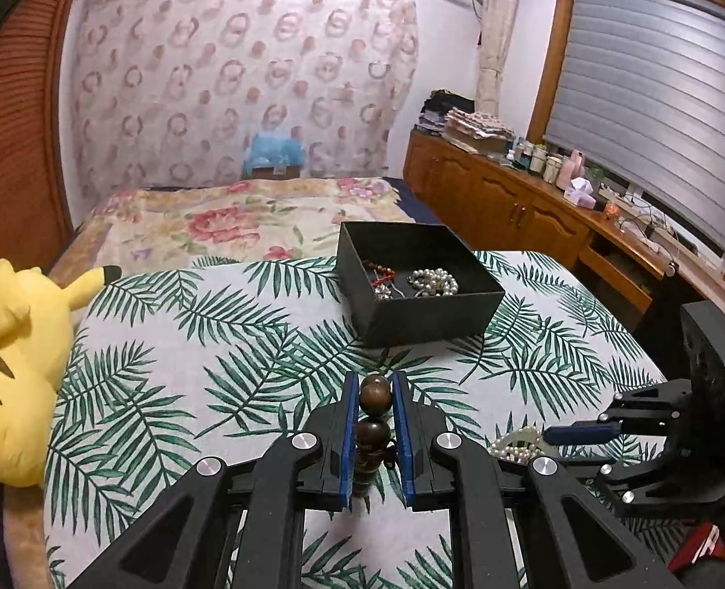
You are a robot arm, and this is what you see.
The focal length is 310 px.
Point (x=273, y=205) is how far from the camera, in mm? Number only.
1153
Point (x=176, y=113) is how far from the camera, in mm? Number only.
1405
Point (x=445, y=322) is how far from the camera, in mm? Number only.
266
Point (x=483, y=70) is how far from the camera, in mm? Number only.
1612
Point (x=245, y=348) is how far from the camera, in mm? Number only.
242
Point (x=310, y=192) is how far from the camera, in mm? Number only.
1285
